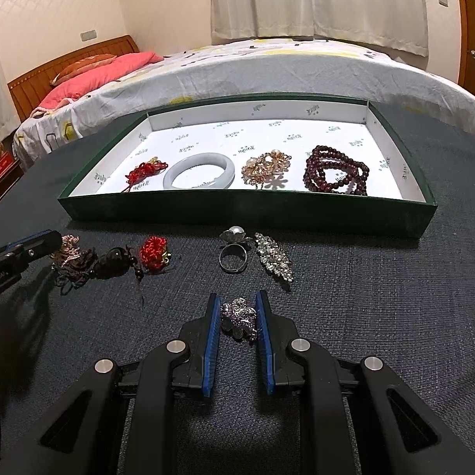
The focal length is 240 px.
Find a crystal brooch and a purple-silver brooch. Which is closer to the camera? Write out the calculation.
Crystal brooch: at (274, 257), depth ≈ 14.0 cm
Purple-silver brooch: at (239, 317), depth ≈ 11.9 cm
Depths: 11.9 < 14.0
Answer: purple-silver brooch
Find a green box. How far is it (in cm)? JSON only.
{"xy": [247, 214], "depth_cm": 15.5}
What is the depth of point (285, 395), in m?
0.063
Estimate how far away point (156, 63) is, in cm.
118.2
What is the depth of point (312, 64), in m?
0.392
